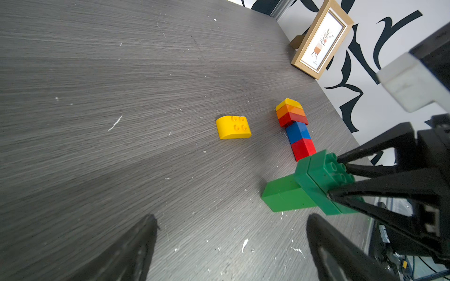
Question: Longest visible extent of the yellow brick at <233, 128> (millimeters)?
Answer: 56 mm.

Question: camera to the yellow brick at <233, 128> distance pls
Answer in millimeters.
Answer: 252 mm.

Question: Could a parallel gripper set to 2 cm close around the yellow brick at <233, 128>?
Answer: No.

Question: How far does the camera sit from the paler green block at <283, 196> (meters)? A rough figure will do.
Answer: 0.21 m.

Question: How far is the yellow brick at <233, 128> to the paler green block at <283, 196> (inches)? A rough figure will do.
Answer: 5 in.

